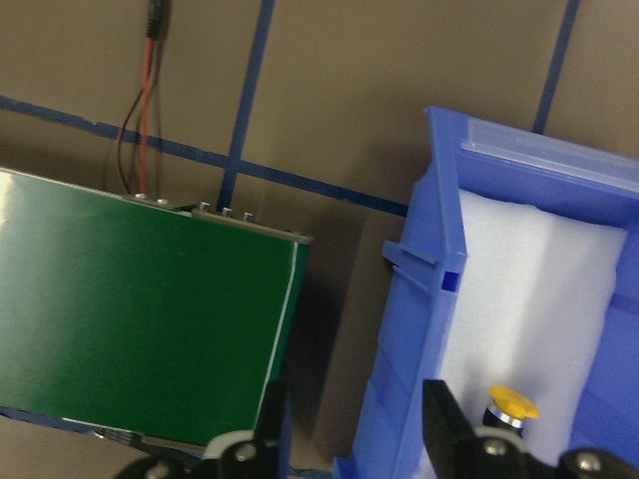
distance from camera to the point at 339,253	38 centimeters.
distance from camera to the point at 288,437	13 centimeters.
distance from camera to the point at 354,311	39 centimeters.
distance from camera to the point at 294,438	40 centimeters.
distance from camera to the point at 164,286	30 centimeters.
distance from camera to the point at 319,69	36 centimeters.
